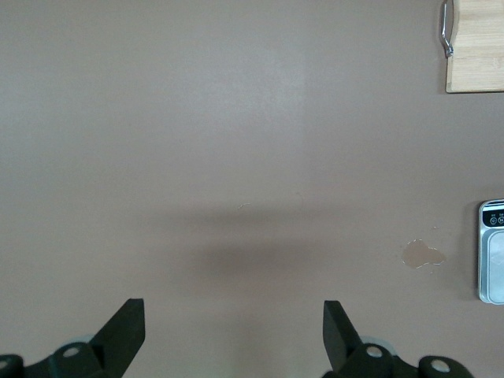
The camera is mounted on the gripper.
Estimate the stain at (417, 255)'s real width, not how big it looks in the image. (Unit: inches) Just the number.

1.8

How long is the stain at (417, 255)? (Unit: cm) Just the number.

6.8

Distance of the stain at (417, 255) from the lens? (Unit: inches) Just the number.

23.4

